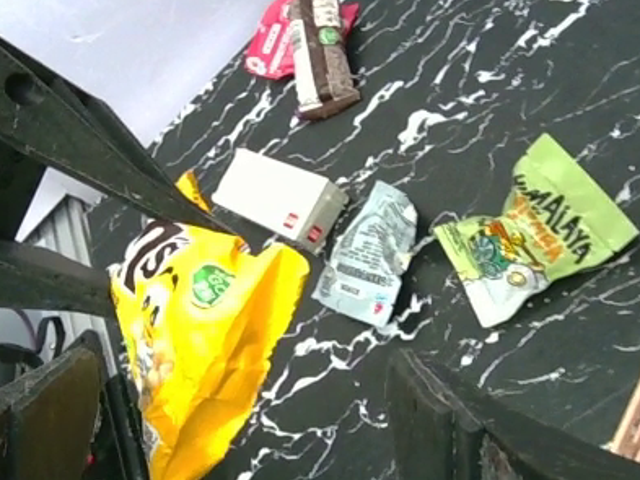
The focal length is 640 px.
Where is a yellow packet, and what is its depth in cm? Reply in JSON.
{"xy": [206, 306], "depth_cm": 14.1}
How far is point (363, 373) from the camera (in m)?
0.457
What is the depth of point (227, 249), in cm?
14.7
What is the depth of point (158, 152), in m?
0.717
